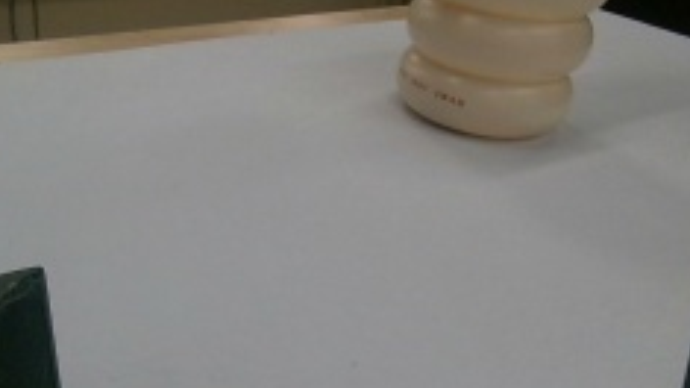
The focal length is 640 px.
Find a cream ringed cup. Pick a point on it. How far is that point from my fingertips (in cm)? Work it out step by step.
Where the fingertips would meet: at (359, 291), depth ≈ 11.2 cm
Cream ringed cup: at (503, 39), depth ≈ 32.4 cm
Ahead = object depth − fingertip depth = 32.4 − 11.2 = 21.2 cm
Right of the fingertips ≈ 9.3 cm
Down from the fingertips ≈ -12.4 cm
Distance = √(ahead² + right² + down²) = √(21.2² + 9.3² + (-12.4)²) = 26.3 cm
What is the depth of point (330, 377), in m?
0.199
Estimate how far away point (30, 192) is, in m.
0.269
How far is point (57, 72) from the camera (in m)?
0.381
